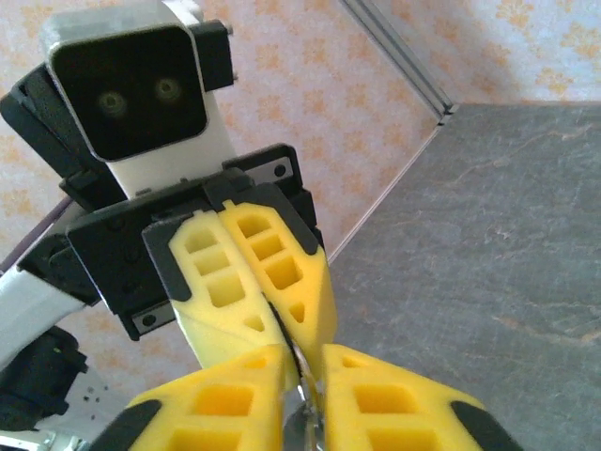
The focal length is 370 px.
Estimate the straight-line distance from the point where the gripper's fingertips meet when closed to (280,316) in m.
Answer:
0.015

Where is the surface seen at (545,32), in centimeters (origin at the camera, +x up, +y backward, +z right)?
(24.7, -47.3, 31.3)

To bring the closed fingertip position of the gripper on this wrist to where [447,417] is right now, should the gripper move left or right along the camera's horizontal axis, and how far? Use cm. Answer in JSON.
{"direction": "right", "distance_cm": 2.3}

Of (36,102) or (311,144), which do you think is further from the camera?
(311,144)

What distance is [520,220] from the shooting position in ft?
1.574

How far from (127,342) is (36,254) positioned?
0.652 metres

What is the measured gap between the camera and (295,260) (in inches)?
4.67

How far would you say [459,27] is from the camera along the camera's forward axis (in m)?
0.580

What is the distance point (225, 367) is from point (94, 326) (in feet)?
2.737

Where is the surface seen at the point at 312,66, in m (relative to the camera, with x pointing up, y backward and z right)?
(0.310, -0.728, 0.016)

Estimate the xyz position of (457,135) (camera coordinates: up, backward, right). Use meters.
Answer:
(0.164, -0.692, 0.291)

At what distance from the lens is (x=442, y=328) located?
1.554ft

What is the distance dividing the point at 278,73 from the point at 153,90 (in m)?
0.643

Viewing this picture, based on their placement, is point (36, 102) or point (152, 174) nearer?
point (152, 174)

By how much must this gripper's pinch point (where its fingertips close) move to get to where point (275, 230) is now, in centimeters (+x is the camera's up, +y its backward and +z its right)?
(3.2, -3.4, -1.0)

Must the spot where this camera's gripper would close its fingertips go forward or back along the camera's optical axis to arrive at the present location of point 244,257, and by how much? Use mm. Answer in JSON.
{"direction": "forward", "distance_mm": 25}

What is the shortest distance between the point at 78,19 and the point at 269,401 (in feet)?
0.401

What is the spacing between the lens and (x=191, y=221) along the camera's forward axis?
0.129 m

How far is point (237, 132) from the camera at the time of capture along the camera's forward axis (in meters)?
0.729

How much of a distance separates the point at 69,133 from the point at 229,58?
11.0 centimetres

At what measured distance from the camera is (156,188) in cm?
15.0

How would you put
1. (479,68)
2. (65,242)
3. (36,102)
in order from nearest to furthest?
(36,102) → (65,242) → (479,68)

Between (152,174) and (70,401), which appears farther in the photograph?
(70,401)

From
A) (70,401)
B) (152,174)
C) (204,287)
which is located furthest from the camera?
(70,401)

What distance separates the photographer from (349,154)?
0.810 meters

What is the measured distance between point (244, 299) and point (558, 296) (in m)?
0.410

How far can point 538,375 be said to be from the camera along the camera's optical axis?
0.361 meters
